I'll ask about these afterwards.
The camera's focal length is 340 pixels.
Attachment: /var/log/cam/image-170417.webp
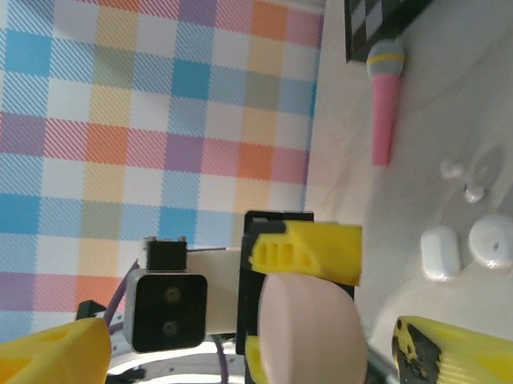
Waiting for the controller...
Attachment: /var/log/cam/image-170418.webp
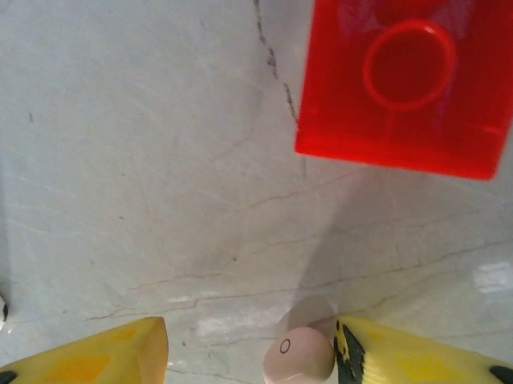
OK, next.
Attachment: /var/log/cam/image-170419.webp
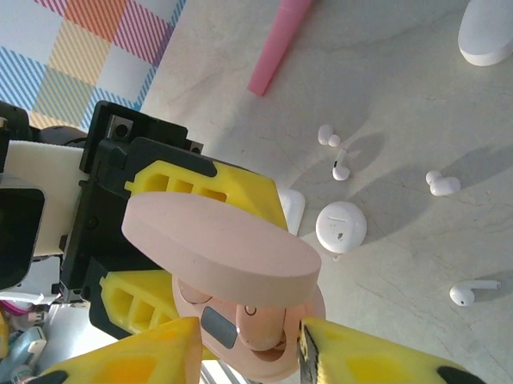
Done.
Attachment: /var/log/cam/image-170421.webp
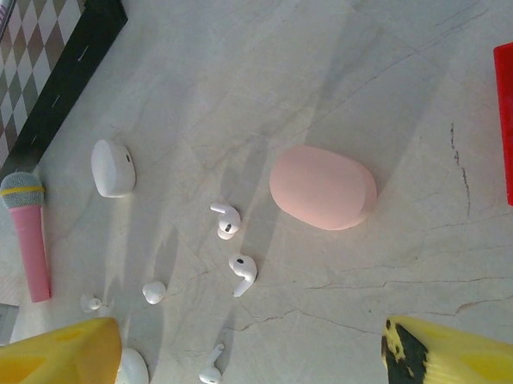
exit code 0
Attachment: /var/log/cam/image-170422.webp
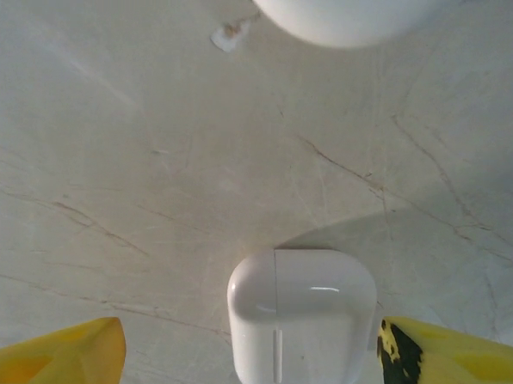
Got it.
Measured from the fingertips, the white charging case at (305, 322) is 19 millimeters away.
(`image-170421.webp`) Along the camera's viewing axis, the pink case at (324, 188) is 178 millimeters out.
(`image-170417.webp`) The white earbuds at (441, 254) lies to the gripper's right.
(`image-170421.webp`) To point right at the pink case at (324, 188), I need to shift 40 millimeters right and 3 millimeters up.
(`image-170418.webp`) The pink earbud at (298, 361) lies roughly 14 millimeters from the fingertips.
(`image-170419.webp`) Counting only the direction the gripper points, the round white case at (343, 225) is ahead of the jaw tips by 205 millimeters.
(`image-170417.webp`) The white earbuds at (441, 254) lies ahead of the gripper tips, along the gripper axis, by 242 millimeters.
